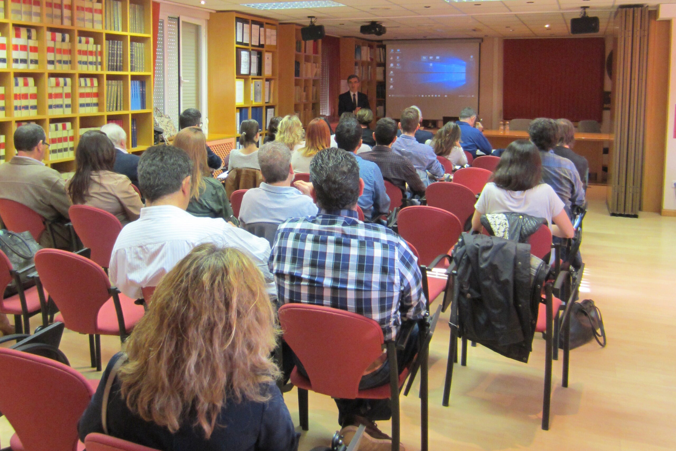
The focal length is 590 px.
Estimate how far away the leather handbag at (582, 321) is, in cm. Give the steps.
Endpoints: (583, 300), (582, 344)
Actual size ≈ 27.6 cm
Size in the image = sqrt((583 - 582)^2 + (344 - 300)^2) = 44 px
Distance = focal length * actual size / size in the image = 590 * 27.6 / 44 = 370.1 cm
